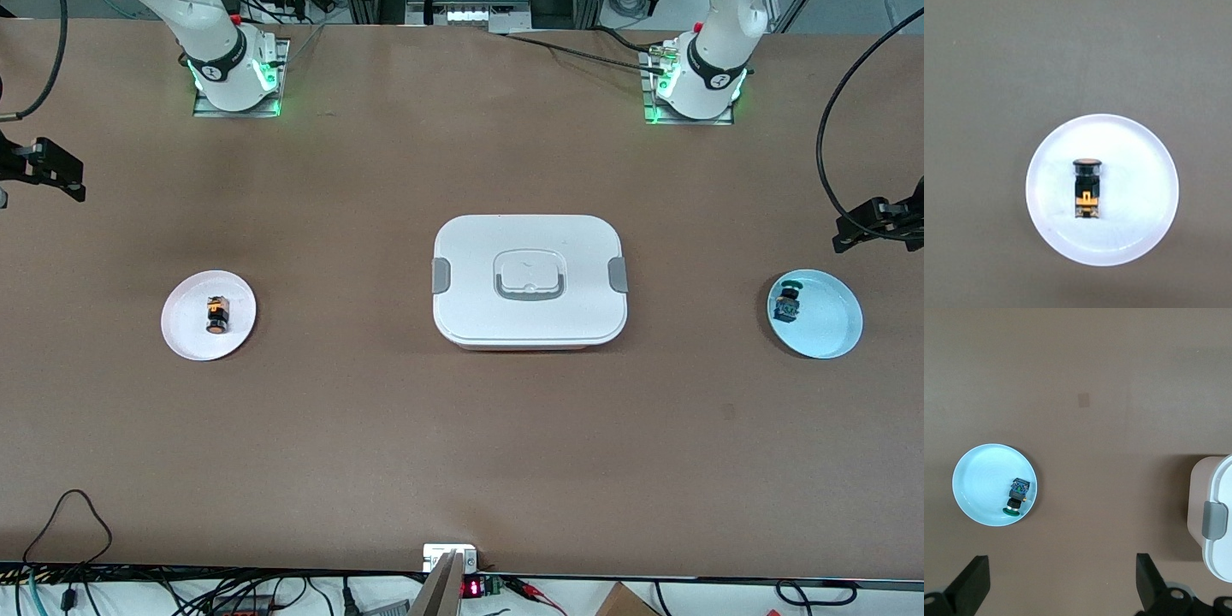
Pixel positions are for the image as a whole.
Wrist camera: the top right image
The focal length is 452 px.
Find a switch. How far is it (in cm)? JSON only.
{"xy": [1086, 187], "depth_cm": 52.3}
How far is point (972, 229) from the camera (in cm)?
56.5
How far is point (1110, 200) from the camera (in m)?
0.563
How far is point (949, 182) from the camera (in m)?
0.554
